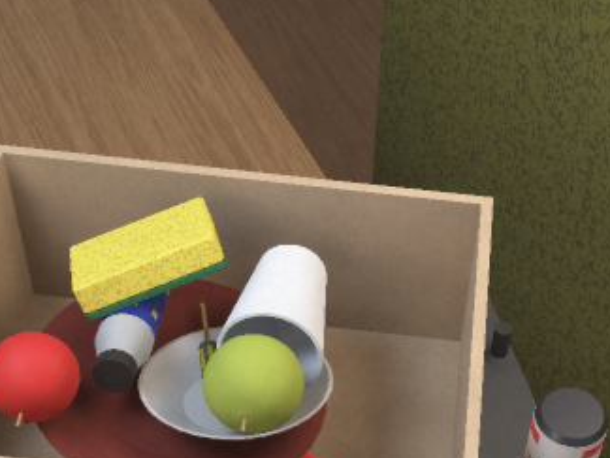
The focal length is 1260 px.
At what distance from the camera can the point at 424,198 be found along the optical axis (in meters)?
0.99

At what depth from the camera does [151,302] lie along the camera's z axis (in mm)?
967

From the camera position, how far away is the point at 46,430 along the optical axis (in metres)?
0.91

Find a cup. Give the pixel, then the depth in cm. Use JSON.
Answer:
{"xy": [287, 296], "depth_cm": 92.5}

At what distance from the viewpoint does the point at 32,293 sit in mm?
1136

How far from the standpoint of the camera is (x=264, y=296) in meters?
0.92

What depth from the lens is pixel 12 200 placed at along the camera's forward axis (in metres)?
1.06
